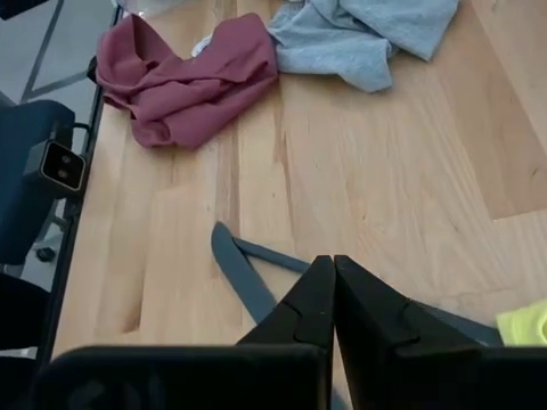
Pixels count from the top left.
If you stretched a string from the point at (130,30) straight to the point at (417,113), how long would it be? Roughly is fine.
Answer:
35 cm.
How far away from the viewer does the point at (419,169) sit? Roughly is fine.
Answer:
27 cm.
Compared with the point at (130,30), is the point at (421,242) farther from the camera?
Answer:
Nope.
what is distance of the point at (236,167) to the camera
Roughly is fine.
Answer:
34 cm.
